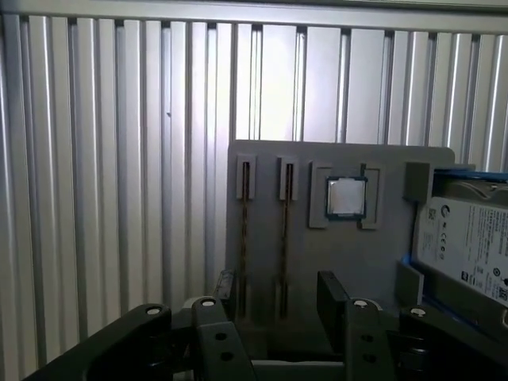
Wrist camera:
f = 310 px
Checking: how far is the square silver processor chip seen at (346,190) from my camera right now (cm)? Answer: 27.0cm
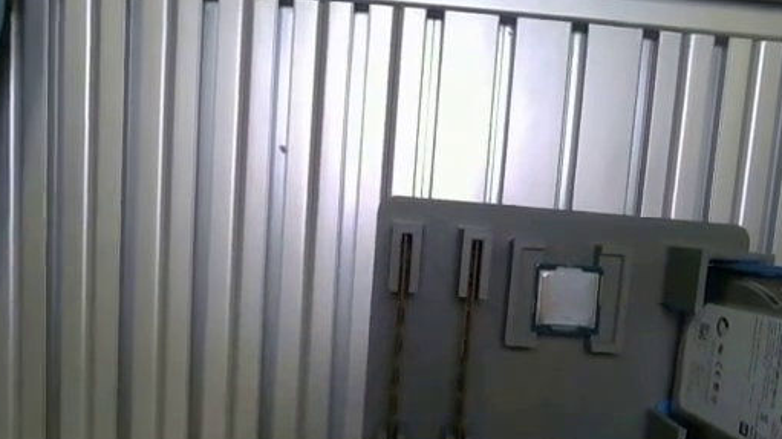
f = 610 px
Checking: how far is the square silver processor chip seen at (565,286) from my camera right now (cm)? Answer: 31.9cm
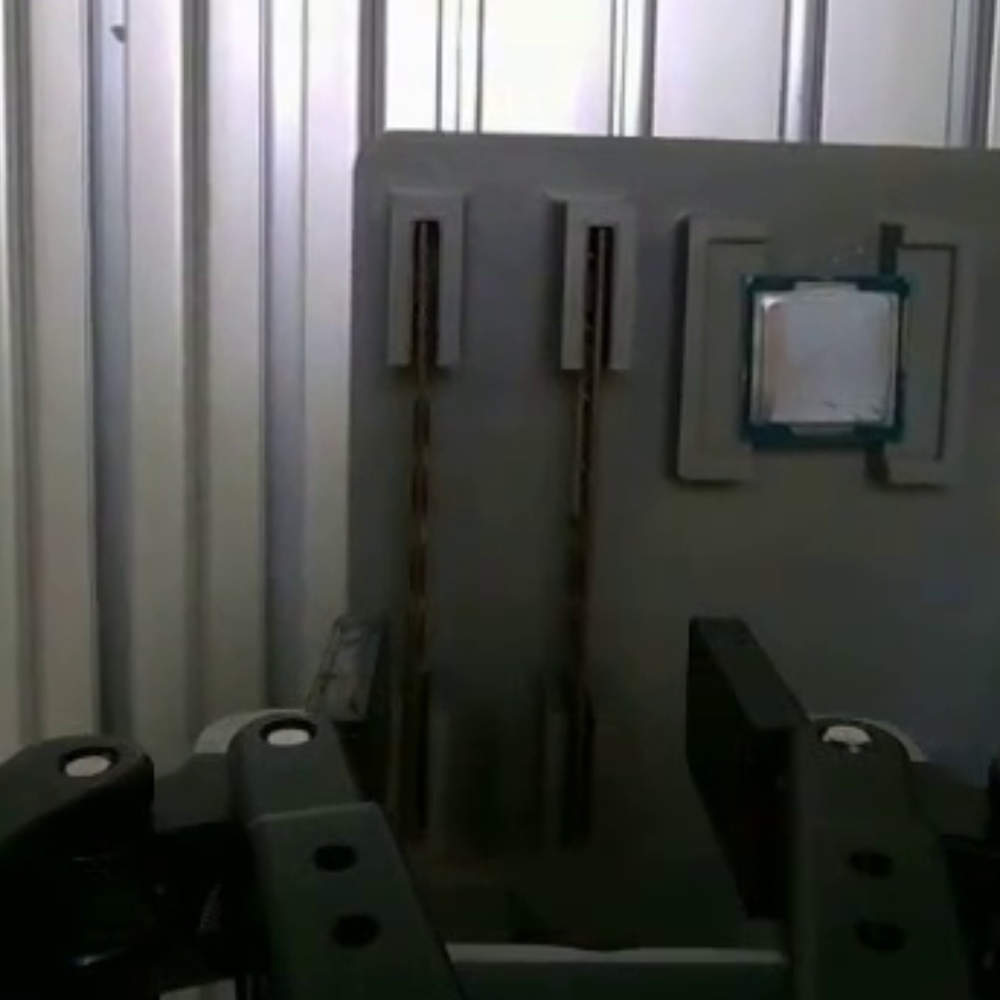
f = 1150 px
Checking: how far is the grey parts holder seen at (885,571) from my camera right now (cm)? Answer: 26.6cm
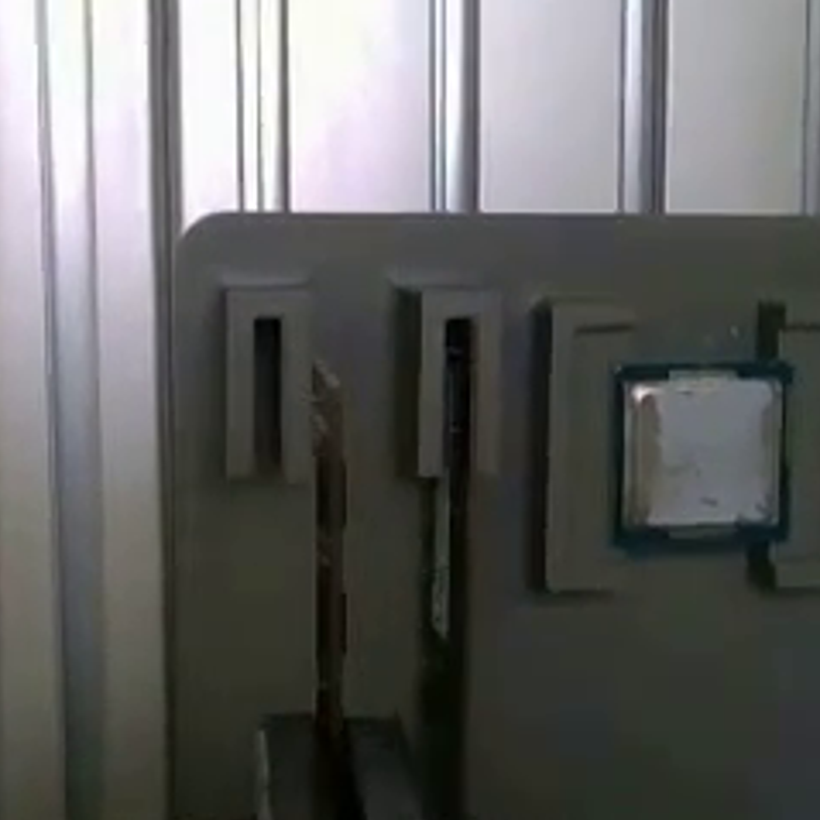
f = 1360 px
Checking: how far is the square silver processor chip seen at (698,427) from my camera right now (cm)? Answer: 26.3cm
